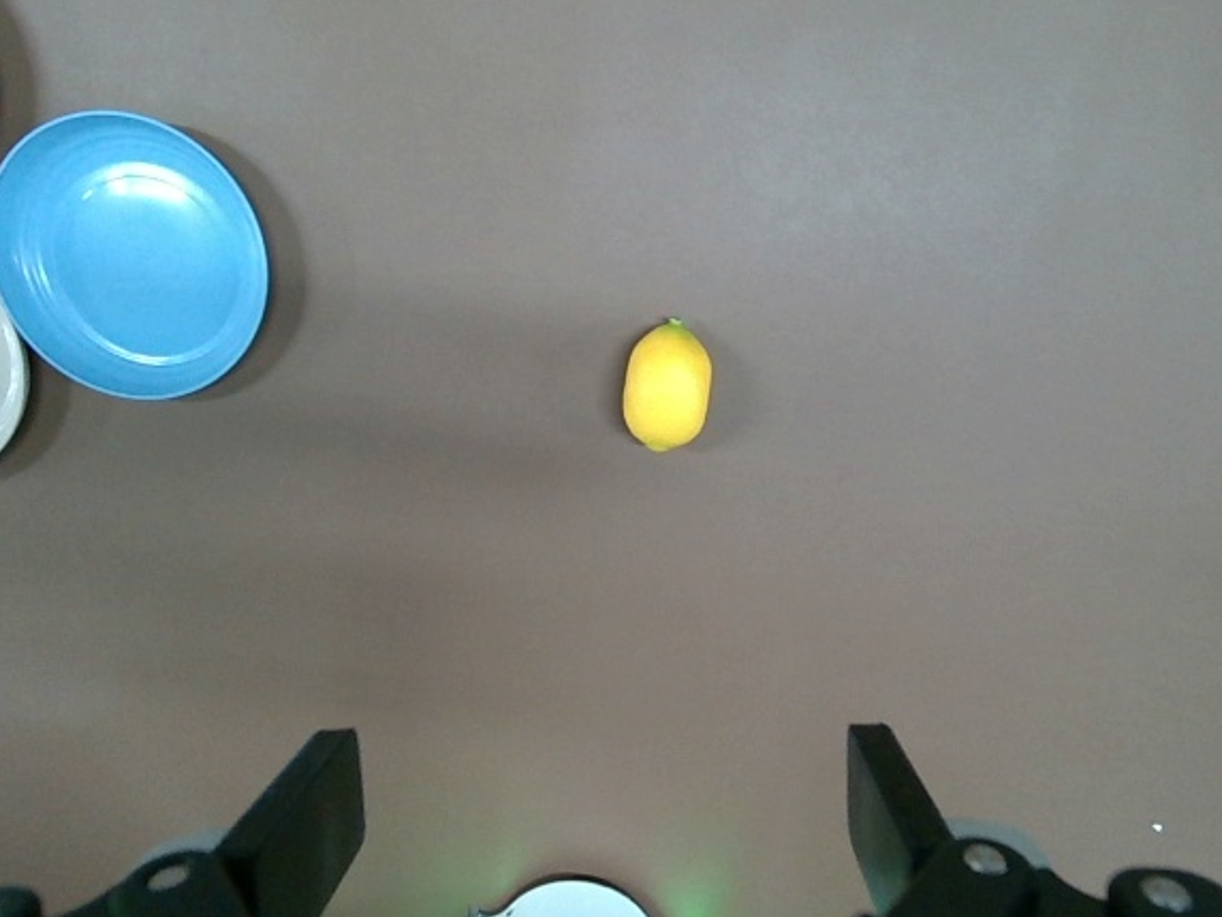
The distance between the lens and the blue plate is 59.4 centimetres.
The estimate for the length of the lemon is 8.9 centimetres.
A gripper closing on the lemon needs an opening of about 6.2 centimetres.
